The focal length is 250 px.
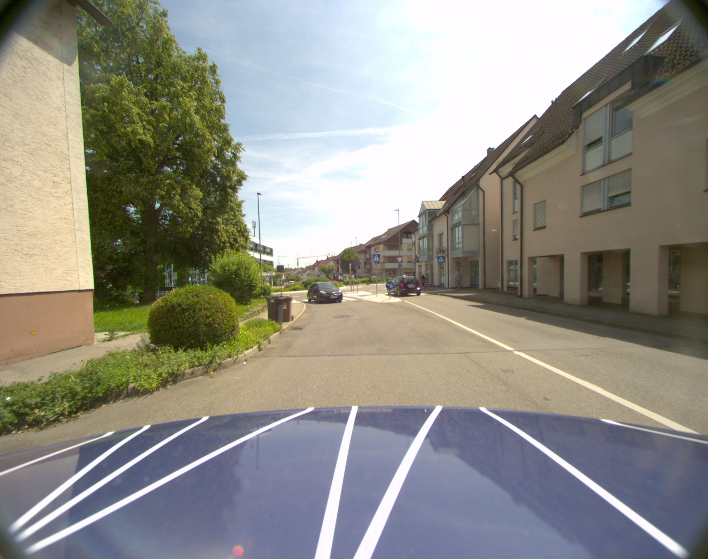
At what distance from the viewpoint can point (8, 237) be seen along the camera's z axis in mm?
4224

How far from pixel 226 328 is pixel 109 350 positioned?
3207 mm

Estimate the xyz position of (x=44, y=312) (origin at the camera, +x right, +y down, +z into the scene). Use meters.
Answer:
(-5.81, 0.56, 4.65)

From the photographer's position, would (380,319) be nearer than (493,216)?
Yes

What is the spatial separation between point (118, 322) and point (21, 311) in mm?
5228

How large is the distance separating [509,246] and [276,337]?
1756cm

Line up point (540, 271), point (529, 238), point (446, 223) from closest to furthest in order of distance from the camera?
point (529, 238) < point (540, 271) < point (446, 223)

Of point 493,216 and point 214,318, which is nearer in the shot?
point 214,318

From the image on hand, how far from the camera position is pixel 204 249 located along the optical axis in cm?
1534

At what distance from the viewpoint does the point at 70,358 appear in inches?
196

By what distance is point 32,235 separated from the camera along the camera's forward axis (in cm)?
451

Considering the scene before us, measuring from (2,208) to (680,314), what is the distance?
16.9 meters

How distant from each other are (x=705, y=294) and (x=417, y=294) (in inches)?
515

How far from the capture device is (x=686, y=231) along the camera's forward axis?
23.2 ft

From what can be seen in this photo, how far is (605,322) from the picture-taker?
22.0 feet

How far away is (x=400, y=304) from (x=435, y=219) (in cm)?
1707

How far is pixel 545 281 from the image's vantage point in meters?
14.6

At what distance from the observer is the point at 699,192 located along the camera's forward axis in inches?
267

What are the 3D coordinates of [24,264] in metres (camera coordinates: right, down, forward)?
(-5.87, -0.32, 4.41)

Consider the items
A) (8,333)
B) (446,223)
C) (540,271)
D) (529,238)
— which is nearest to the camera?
(8,333)

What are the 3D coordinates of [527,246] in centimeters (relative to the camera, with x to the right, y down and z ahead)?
(931, -193, 1348)

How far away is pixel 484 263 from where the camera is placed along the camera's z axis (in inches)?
855

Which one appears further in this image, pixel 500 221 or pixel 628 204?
pixel 500 221
